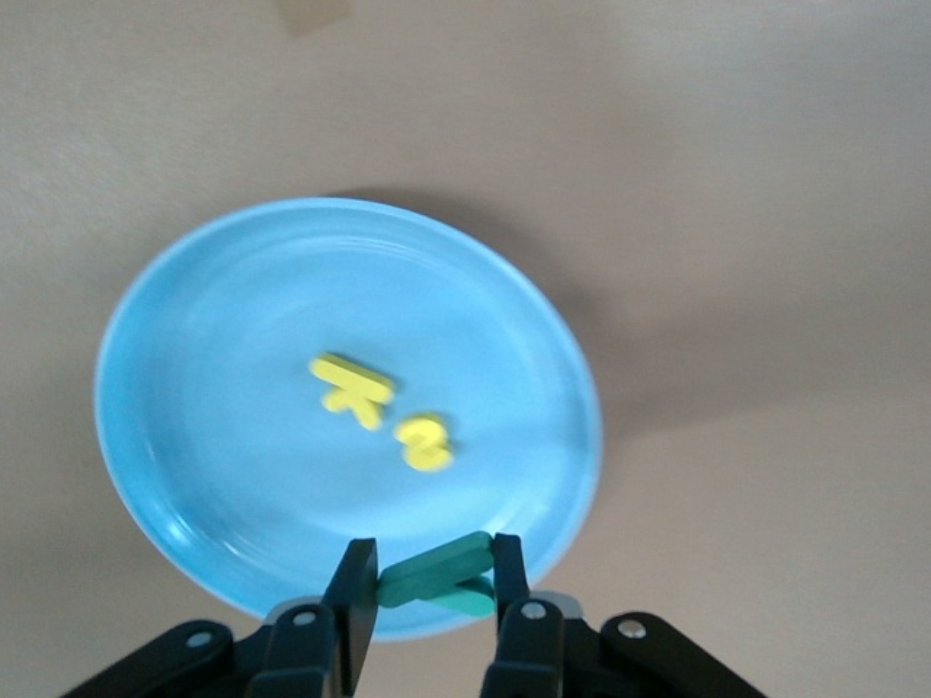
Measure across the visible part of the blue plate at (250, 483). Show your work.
True span ≈ 19.3 cm
Edge pixels: (97, 430), (587, 369)
Span in pixels = √((587 - 97)² + (430 - 369)²) = 494 px
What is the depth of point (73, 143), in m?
0.205
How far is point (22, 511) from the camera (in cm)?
26.5
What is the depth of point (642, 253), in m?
0.217
